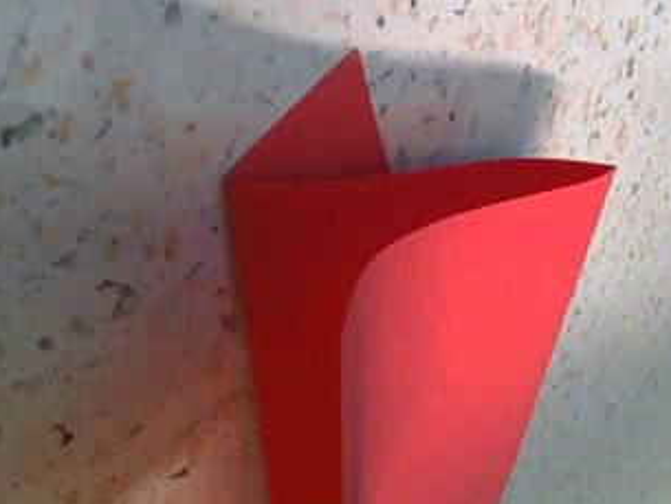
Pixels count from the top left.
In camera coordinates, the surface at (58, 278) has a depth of 8.0 centimeters.
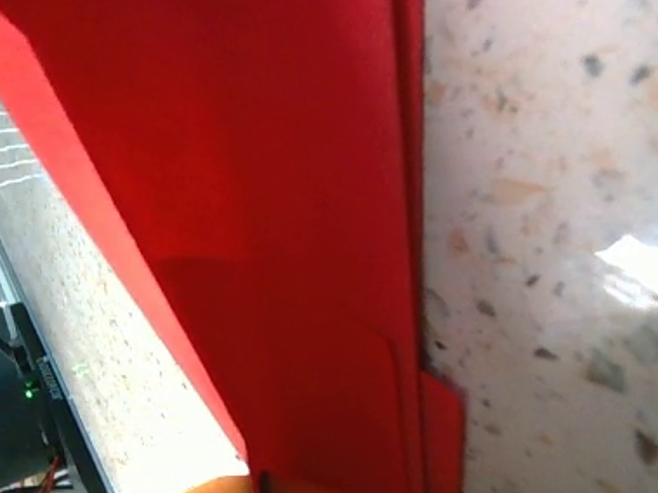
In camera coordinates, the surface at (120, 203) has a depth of 7.7 centimeters.
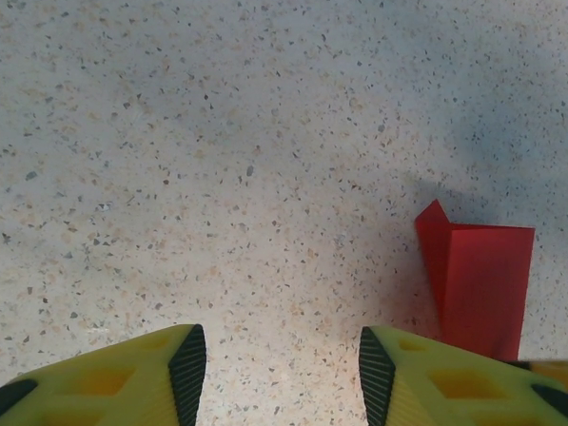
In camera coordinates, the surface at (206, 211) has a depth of 17.9 centimeters.
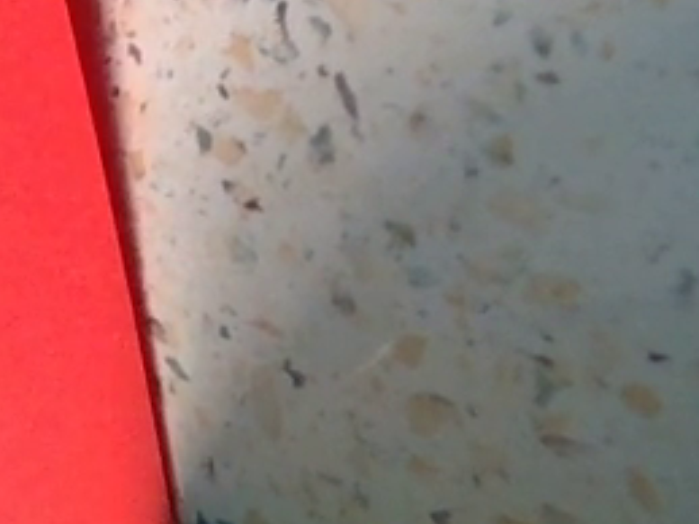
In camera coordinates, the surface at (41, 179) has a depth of 8.6 centimeters.
